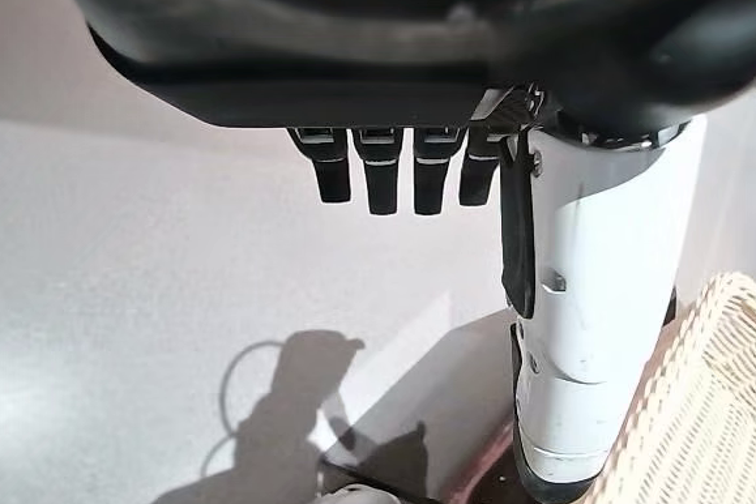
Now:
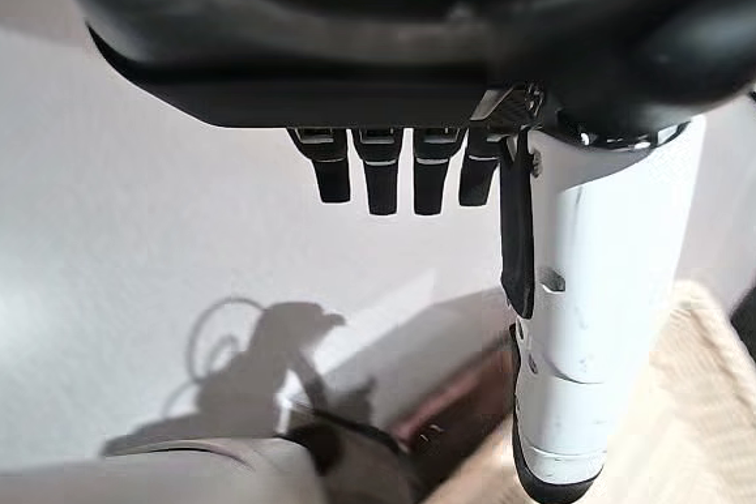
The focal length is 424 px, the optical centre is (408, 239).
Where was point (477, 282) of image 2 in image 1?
[493, 299]
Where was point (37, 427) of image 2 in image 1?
out of view
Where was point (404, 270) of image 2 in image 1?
[418, 297]
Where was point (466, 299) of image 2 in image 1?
[487, 315]
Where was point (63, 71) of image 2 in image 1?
[42, 155]
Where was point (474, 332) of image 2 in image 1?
[502, 348]
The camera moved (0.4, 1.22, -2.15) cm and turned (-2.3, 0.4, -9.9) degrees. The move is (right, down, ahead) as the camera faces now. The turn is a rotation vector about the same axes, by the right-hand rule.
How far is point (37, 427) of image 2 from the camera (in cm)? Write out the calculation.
Same point in image 1: out of view, so can't triangulate
Depth by eye ≈ 45.8 cm
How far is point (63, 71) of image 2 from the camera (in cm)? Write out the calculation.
Same point in image 1: (42, 155)
Lens distortion: small
Without the rotation = (42, 155) rotated by (2.3, -0.4, 9.9) degrees = (54, 73)
Parallax in x = 54 - 63 = -9 px, too small to triangulate
Depth by eye ≈ 64.8 cm
